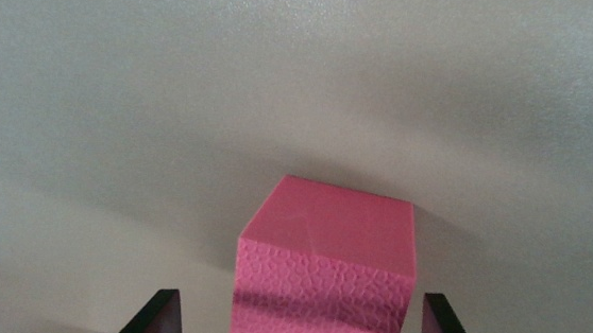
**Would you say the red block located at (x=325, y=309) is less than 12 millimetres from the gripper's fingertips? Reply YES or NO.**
NO

